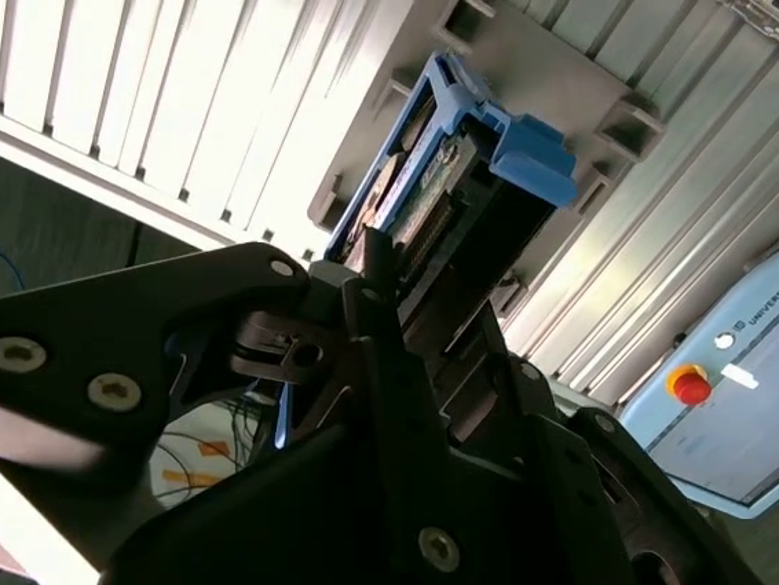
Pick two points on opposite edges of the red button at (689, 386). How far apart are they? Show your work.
Physical size ≈ 3.0 cm
Opposite edges: (680, 377), (704, 401)
Size in the image = sqrt((704 - 680)^2 + (401 - 377)^2) = 34 px
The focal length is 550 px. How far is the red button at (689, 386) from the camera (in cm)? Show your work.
Distance from the camera = focal length * physical size / size in the image = 550 * 3.0 / 34 = 48.5 cm
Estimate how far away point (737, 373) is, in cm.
50.1
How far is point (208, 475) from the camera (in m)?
1.637
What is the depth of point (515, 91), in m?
0.410
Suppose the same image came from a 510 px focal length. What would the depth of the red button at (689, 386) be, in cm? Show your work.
Distance from the camera = focal length * physical size / size in the image = 510 * 3.0 / 34 = 45.0 cm
